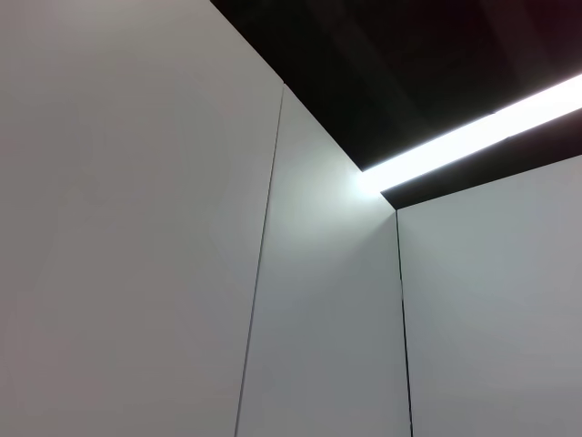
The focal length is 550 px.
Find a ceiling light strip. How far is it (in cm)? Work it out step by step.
Pixel: (473, 137)
Endpoints: (467, 124), (479, 151)
Span in pixels = sqrt((479 - 467)^2 + (151 - 124)^2) = 30 px
True span: about 14.8 cm
Distance = focal length * true span / span in pixels = 550 * 14.8 / 30 = 271.3 cm
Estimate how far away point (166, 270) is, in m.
0.55
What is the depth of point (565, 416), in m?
0.80
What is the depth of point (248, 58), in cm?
83.9
